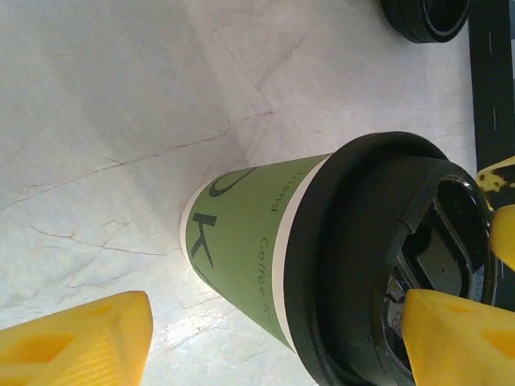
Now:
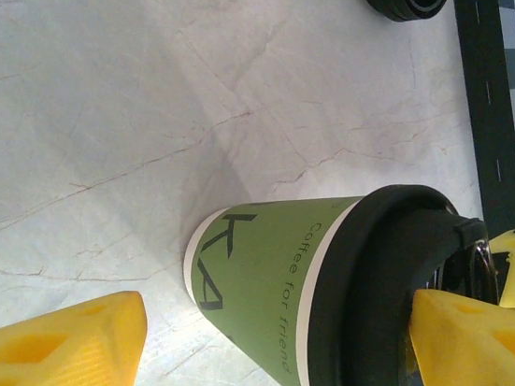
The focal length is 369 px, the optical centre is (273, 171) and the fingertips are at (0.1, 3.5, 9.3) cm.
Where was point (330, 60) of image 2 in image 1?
[349, 72]
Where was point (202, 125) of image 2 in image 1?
[228, 119]
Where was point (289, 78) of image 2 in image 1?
[310, 84]
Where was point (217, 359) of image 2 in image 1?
[220, 339]
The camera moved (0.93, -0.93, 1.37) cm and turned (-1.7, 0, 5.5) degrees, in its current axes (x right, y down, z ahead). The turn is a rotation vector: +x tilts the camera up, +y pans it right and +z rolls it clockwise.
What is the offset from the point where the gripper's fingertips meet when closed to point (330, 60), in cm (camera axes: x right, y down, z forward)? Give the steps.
In image 1: (349, 72)
Lens distortion: small
Without the rotation = (349, 72) rotated by (1.7, 0, -5.5) degrees = (339, 53)
Parallax in x = 339 - 330 = 9 px, too small to triangulate
Depth ≈ 26.1 cm
Right of the camera = (x - centre x) × depth / focal length = (330 - 273) × 26.1 / 369 = 4.0 cm
Down from the camera = (y - centre y) × depth / focal length = (60 - 171) × 26.1 / 369 = -7.9 cm
Offset = (right, down, depth) - fingertips = (4.0, -7.9, 26.1) - (0.1, 3.5, 9.3) = (3.9, -11.4, 16.8) cm
Would closing now pinch that exact spot? no
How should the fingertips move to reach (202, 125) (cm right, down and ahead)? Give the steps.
In image 1: (228, 119)
Lens distortion: small
Without the rotation = (228, 119) rotated by (1.7, 0, -5.5) degrees = (222, 112)
Parallax in x = 222 - 202 = 20 px
Pixels from centre = 222 - 273 = -51 px
Depth = (focal length × move right - pixels from centre × move ahead) / parallax = (369 × 0.93 - (-51) × 1.37) / 20 = (343.17 - (-69.87)) / 20 = 413.04 / 20 = 20.7 cm
Right of the camera = (x - centre x) × depth / focal length = (202 - 273) × 20.7 / 369 = -4.0 cm
Down from the camera = (y - centre y) × depth / focal length = (125 - 171) × 20.7 / 369 = -2.6 cm
Offset = (right, down, depth) - fingertips = (-4.0, -2.6, 20.7) - (0.1, 3.5, 9.3) = (-4.1, -6.1, 11.4) cm
Would closing now pinch that exact spot? no
